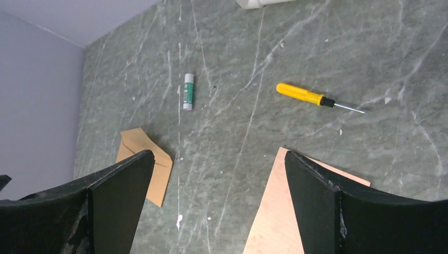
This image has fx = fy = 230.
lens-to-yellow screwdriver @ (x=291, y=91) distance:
38.1 cm.
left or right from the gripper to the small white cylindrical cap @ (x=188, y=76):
Left.
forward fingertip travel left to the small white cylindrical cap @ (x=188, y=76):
33.7 cm.
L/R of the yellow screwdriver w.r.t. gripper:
Right.
